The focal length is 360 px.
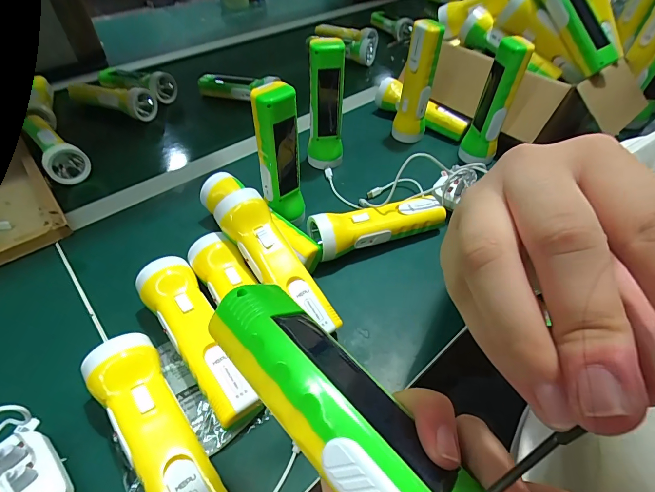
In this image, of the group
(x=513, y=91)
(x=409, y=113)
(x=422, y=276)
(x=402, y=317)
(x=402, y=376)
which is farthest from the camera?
(x=409, y=113)

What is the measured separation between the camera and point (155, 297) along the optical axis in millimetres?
325

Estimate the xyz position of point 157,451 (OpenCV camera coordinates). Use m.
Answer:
(-0.117, 0.141, 0.244)

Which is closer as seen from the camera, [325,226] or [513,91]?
[325,226]

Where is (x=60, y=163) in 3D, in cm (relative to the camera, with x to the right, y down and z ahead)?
(-38.2, -11.8, 50.7)

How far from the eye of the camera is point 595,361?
0.086m

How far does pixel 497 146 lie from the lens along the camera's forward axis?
1.754 ft

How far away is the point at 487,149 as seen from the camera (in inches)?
20.98

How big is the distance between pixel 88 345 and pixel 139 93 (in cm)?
46.2

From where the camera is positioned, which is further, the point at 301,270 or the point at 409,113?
the point at 409,113

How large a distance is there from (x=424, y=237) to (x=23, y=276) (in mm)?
471

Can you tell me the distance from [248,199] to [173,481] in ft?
0.796

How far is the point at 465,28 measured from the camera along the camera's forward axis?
561 mm

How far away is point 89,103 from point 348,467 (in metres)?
0.751

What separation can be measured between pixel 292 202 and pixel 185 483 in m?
0.294

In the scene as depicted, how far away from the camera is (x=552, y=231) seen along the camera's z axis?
0.097 metres

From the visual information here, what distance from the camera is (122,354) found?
285 millimetres

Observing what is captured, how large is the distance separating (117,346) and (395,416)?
242 millimetres

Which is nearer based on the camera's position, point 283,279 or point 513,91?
point 283,279

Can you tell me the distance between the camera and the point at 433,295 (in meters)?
0.393

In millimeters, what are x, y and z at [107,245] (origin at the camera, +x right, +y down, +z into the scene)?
(-266, 0, 429)

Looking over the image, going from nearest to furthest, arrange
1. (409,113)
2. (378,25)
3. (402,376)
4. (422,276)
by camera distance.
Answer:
(402,376) → (422,276) → (409,113) → (378,25)

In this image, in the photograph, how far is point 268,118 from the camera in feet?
1.115
